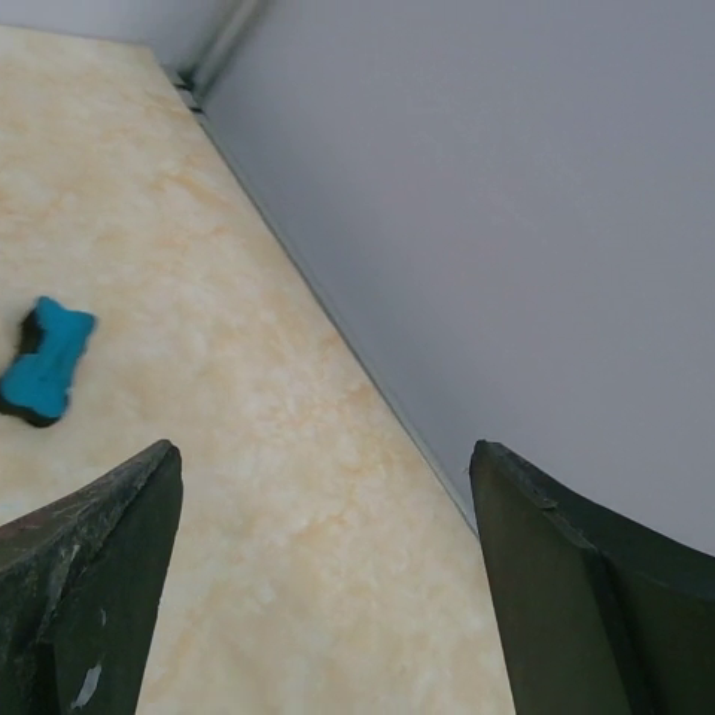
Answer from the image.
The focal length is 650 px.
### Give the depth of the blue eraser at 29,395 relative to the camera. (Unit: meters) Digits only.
0.335

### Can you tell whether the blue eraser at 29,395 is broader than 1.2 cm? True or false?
True

